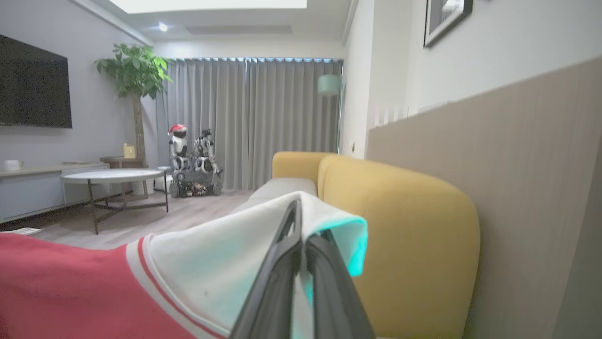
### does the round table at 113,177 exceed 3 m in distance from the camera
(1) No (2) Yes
(1) No

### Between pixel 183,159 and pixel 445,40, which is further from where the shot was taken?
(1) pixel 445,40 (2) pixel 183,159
(2) pixel 183,159

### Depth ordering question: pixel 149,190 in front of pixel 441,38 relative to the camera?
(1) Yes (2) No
(2) No

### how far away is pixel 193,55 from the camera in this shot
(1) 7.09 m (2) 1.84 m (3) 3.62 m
(3) 3.62 m

